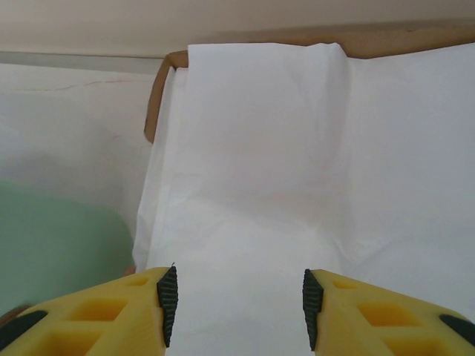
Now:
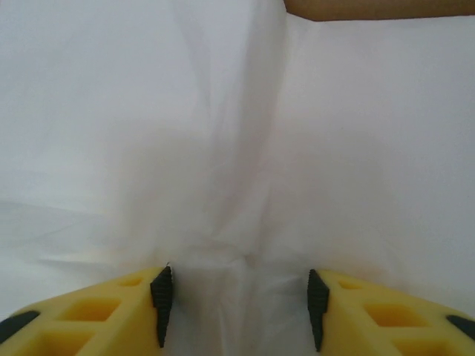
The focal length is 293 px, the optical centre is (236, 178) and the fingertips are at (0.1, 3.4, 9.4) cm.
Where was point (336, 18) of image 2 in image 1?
[379, 55]
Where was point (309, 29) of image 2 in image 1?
[362, 66]
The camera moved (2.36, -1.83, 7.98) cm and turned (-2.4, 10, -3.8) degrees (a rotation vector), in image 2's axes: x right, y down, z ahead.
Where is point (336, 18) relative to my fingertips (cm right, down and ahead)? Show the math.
Same point in image 1: (379, 55)
Lens distortion: small
With the camera's turn undone = (379, 55) rotated by (2.4, -10, 3.8) degrees = (330, 57)
Disparity in y = 57 - 18 = 39 px
Pixels from centre = 57 - 178 = -121 px
Depth = (focal length * move down - pixels from centre * move ahead) / disparity = (293 * (-1.83) - (-121) * 7.98) / 39 = (-536.19 - (-965.58)) / 39 = 429.39 / 39 = 11.0 cm
Right of the camera = (x - centre x) * depth / focal length = (336 - 236) * 11.0 / 293 = 3.8 cm
Down from the camera = (y - centre y) * depth / focal length = (18 - 178) * 11.0 / 293 = -6.0 cm
Offset = (right, down, depth) - fingertips = (3.8, -6.0, 11.0) - (0.1, 3.4, 9.4) = (3.7, -9.4, 1.6) cm
Would the fingertips close on that exact spot? no
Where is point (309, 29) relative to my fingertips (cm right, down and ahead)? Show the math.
Same point in image 1: (362, 66)
Lens distortion: small
With the camera's turn undone = (362, 66) rotated by (2.4, -10, 3.8) degrees = (314, 65)
Disparity in y = 65 - 29 = 36 px
Pixels from centre = 65 - 178 = -113 px
Depth = (focal length * move down - pixels from centre * move ahead) / disparity = (293 * (-1.83) - (-113) * 7.98) / 36 = (-536.19 - (-901.74)) / 36 = 365.55 / 36 = 10.2 cm
Right of the camera = (x - centre x) * depth / focal length = (309 - 236) * 10.2 / 293 = 2.5 cm
Down from the camera = (y - centre y) * depth / focal length = (29 - 178) * 10.2 / 293 = -5.2 cm
Offset = (right, down, depth) - fingertips = (2.5, -5.2, 10.2) - (0.1, 3.4, 9.4) = (2.4, -8.6, 0.8) cm
Would the fingertips close on that exact spot? no
